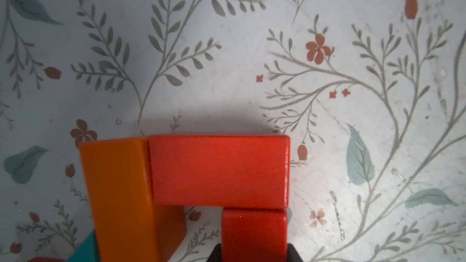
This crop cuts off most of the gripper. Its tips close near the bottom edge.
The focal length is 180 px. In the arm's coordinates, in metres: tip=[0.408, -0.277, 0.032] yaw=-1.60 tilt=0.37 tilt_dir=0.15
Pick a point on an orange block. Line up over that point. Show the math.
Orange block: at (120, 199)
Going straight down, the gripper lands at: (253, 252)
Gap right in the image ≈ -0.059 m
Gap up in the image ≈ 0.031 m
Image right, in the arm's axes = (cos(yaw), sin(yaw)) = (cos(-1.60), sin(-1.60)) = (-0.029, -1.000)
Image up, in the arm's axes = (-sin(yaw), cos(yaw)) = (1.000, -0.029)
Move = gap right × image right + gap up × image up = -0.059 × (-0.029, -1.000) + 0.031 × (1.000, -0.029) = (0.033, 0.058) m
Goal = tip + move = (0.408, -0.277) + (0.033, 0.058) = (0.441, -0.219) m
Length of the move = √(0.033² + 0.058²) = 0.067 m
Lined up before moving (within 0.02 m)? 0.067 ≥ 0.02, so no
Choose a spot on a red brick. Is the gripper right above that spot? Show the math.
Red brick: at (219, 169)
Going straight down, the gripper lands at: (253, 252)
Gap right in the image ≈ -0.013 m
Gap up in the image ≈ 0.045 m
Image right, in the arm's axes = (cos(yaw), sin(yaw)) = (cos(-1.60), sin(-1.60)) = (-0.029, -1.000)
Image up, in the arm's axes = (-sin(yaw), cos(yaw)) = (1.000, -0.029)
Move = gap right × image right + gap up × image up = -0.013 × (-0.029, -1.000) + 0.045 × (1.000, -0.029) = (0.045, 0.012) m
Goal = tip + move = (0.408, -0.277) + (0.045, 0.012) = (0.453, -0.265) m
Length of the move = √(0.045² + 0.012²) = 0.047 m
Lined up (within 0.02 m)? 0.047 ≥ 0.02, so no
